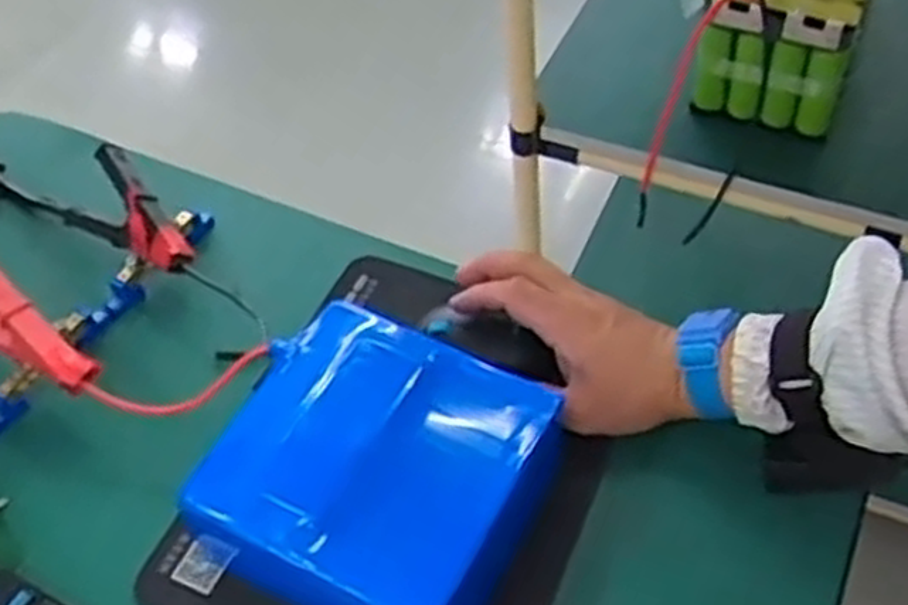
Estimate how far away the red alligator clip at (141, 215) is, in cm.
67.5
